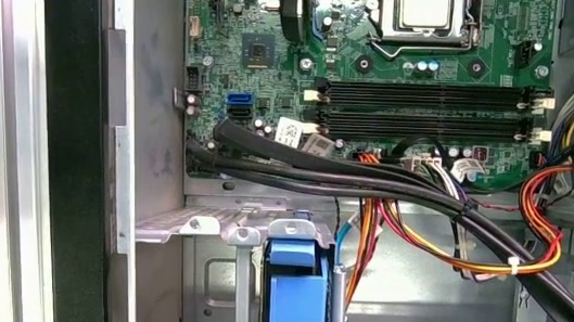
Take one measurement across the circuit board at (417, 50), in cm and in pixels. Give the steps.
Real size ≈ 24.7 cm
Opposite edges: (187, 50), (551, 50)
Size in pixels = 551 − 187 = 364 px
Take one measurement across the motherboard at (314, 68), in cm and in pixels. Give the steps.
Real size ≈ 24.5 cm
Opposite edges: (186, 66), (551, 73)
Size in pixels = √((551 − 186)² + (73 − 66)²) = 365 px
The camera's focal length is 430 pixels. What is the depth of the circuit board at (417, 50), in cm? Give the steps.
Depth = focal length × real size ÷ size in pixels = 430 × 24.7 ÷ 364 = 29.2 cm
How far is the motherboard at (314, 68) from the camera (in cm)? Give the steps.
Depth = focal length × real size ÷ size in pixels = 430 × 24.5 ÷ 365 = 28.9 cm
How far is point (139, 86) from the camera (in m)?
0.223
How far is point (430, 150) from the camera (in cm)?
28.5
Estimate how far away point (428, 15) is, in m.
0.281
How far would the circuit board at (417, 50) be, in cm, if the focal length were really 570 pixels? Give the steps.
Depth = focal length × real size ÷ size in pixels = 570 × 24.7 ÷ 364 = 38.7 cm
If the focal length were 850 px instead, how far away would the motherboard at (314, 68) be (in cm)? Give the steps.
Depth = focal length × real size ÷ size in pixels = 850 × 24.5 ÷ 365 = 57.1 cm
